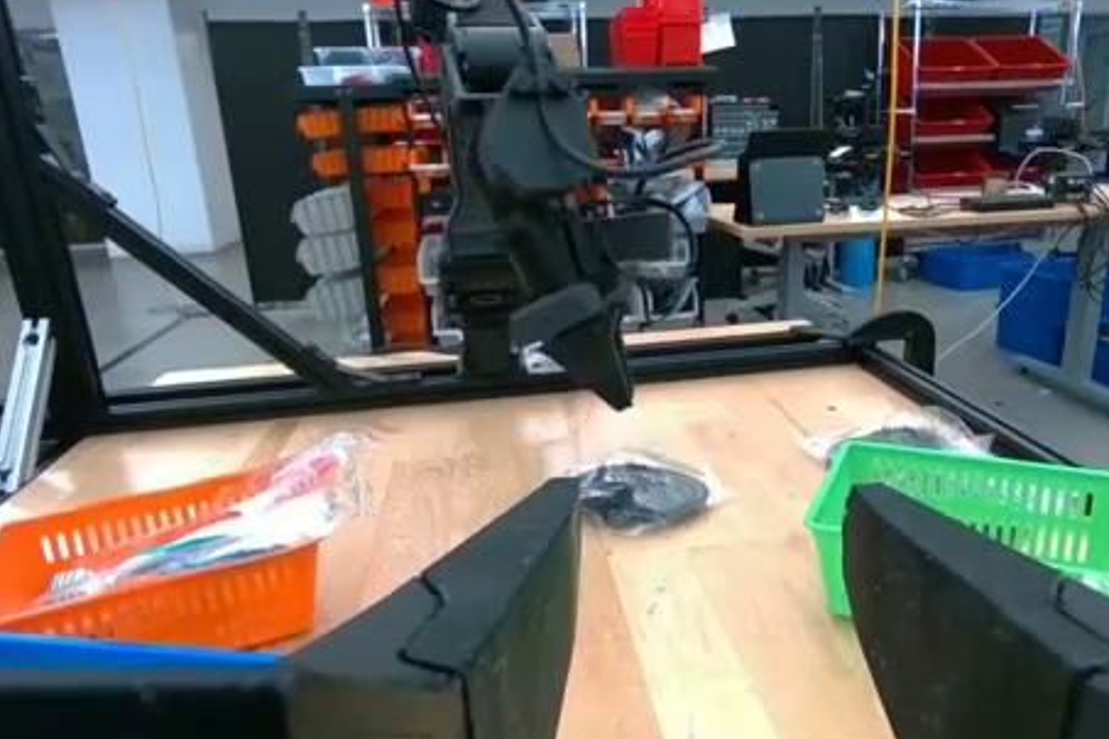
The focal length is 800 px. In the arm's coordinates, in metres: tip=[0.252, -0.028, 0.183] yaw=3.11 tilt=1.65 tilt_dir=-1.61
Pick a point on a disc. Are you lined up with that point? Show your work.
Disc: at (640, 493)
Where the gripper would land if it went straight down: below the image
Gap right in the image ≈ -0.010 m
Gap up in the image ≈ 0.394 m
Image right, in the arm's axes = (cos(yaw), sin(yaw)) = (cos(3.11), sin(3.11)) = (-1.000, 0.032)
Image up, in the arm's axes = (-sin(yaw), cos(yaw)) = (-0.032, -1.000)
Move = gap right · image right + gap up · image up = -0.010 · (-1.000, 0.032) + 0.394 · (-0.032, -1.000) = (-0.003, -0.394) m
New position = tip + move = (0.252, -0.028) + (-0.003, -0.394) = (0.249, -0.422) m
Length of the move = √((-0.003)² + (-0.394)²) = 0.394 m
Lined up (within 0.02 m)? 0.394 ≥ 0.02, so no
